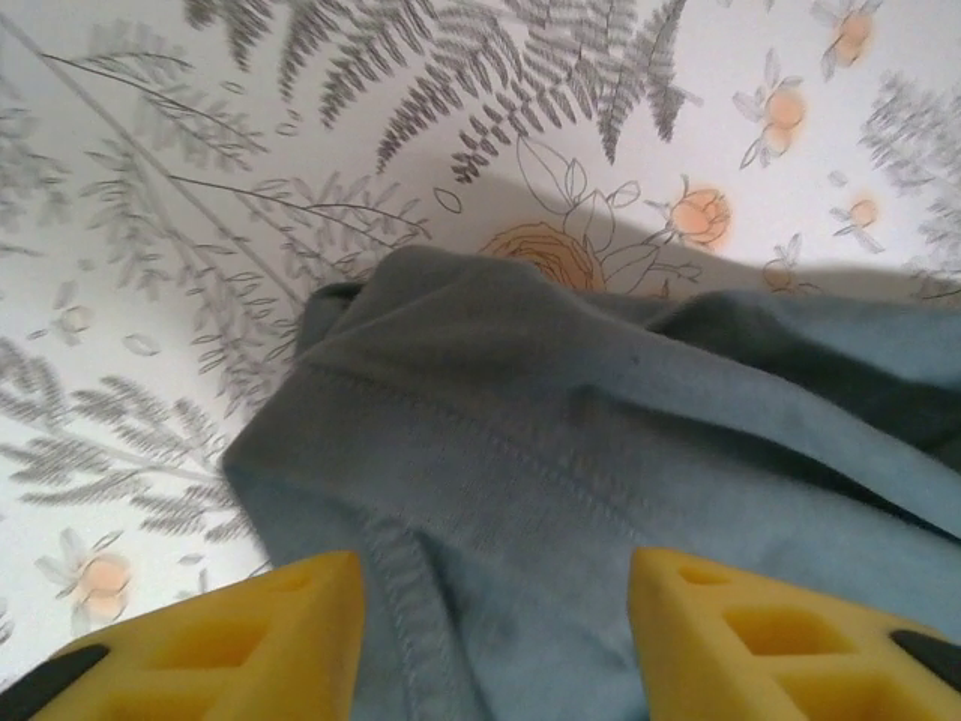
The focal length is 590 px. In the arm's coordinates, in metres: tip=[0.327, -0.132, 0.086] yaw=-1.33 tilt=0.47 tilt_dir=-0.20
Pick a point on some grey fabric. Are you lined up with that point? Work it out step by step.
Grey fabric: pixel (488, 428)
Going straight down, the gripper lands at: (470, 529)
Gap right in the image ≈ 0.005 m
Gap up in the image ≈ 0.020 m
Image right, in the arm's axes = (cos(yaw), sin(yaw)) = (cos(-1.33), sin(-1.33)) = (0.238, -0.971)
Image up, in the arm's axes = (-sin(yaw), cos(yaw)) = (0.971, 0.238)
Move = gap right × image right + gap up × image up = 0.005 × (0.238, -0.971) + 0.020 × (0.971, 0.238) = (0.021, 0.000) m
Target = tip + move = (0.327, -0.132) + (0.021, 0.000) = (0.348, -0.132) m
Distance to move = √(0.021² + 0.000²) = 0.021 m
Lined up (within 0.02 m)? 0.021 ≥ 0.02, so no
